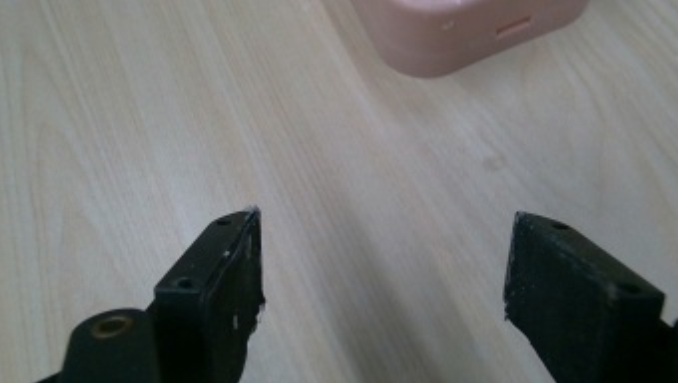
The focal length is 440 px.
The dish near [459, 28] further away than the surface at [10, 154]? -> Nope
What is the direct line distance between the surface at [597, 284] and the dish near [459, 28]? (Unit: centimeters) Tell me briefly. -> The 3D distance between the surface at [597, 284] and the dish near [459, 28] comes to 10.4 cm.
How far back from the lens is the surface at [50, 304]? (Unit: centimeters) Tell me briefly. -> The surface at [50, 304] lies at roughly 15.3 cm from the camera.
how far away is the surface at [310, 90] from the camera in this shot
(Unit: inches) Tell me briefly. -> In this image, the depth of the surface at [310, 90] is roughly 6.7 in.
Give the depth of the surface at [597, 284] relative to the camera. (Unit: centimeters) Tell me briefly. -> The estimated depth of the surface at [597, 284] from the camera is 6.8 cm.
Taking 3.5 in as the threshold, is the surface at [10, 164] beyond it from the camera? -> Yep
